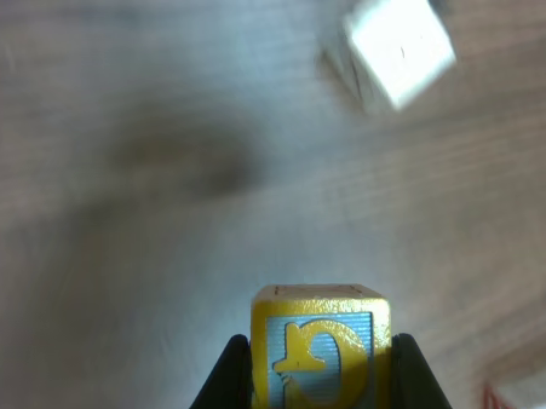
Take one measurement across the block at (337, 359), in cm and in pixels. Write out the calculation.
Physical span: about 2.6 cm
Opposite edges: (252, 359), (389, 359)
Span in the image = 389 - 252 = 137 px
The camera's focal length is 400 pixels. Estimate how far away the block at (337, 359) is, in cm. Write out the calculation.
Distance from the camera = focal length * physical span / span in the image = 400 * 2.6 / 137 = 7.6 cm
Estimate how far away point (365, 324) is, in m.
0.08
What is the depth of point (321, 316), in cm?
7.5
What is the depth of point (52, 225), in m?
0.15
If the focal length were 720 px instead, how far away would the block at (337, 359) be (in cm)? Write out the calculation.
Distance from the camera = focal length * physical span / span in the image = 720 * 2.6 / 137 = 13.7 cm
